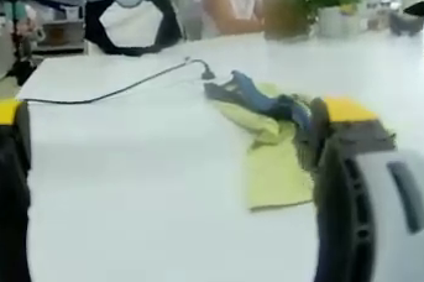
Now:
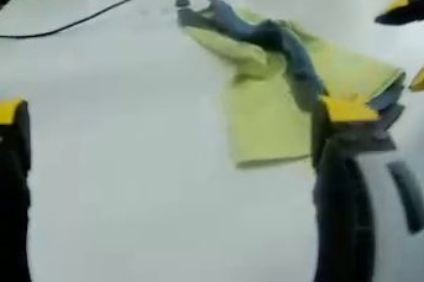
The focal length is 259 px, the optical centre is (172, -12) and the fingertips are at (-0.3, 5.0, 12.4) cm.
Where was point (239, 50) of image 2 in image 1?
[255, 122]
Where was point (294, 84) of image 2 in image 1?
[301, 148]
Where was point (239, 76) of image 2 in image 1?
[255, 143]
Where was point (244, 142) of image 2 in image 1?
[255, 192]
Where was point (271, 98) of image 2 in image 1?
[280, 159]
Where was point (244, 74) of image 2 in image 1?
[259, 142]
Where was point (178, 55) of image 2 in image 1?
[203, 125]
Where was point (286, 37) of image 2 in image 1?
[295, 111]
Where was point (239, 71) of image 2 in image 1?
[255, 139]
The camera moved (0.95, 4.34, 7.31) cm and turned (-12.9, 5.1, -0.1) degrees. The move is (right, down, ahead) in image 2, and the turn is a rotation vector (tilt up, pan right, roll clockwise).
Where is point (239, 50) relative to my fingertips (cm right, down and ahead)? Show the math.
In image 1: (255, 122)
Lens distortion: too large to triangulate
Depth ≈ 32.1 cm
Right of the camera ≈ 8.6 cm
Down from the camera ≈ 7.9 cm
Offset = (right, down, depth) - fingertips = (8.6, 7.9, 32.1) - (-0.3, 5.0, 12.4) = (8.9, 2.9, 19.7) cm
If I closed now, would that point be between the fingertips? no
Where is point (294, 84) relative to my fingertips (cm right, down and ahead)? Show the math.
In image 1: (301, 148)
Lens distortion: too large to triangulate
Depth ≈ 24.5 cm
Right of the camera ≈ 13.3 cm
Down from the camera ≈ 10.4 cm
Offset = (right, down, depth) - fingertips = (13.3, 10.4, 24.5) - (-0.3, 5.0, 12.4) = (13.6, 5.4, 12.1) cm
If I closed now, would that point be between the fingertips? no
